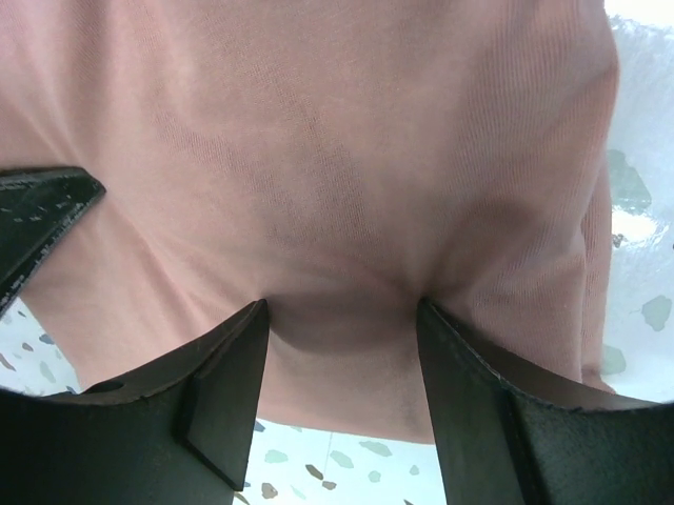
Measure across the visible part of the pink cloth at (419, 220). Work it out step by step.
True size ≈ 19.2 cm
Opposite edges: (82, 220), (609, 220)
Apparent size = 609 - 82 = 527 px
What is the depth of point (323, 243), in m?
0.133
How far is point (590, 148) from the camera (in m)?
0.101
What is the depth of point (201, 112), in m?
0.125
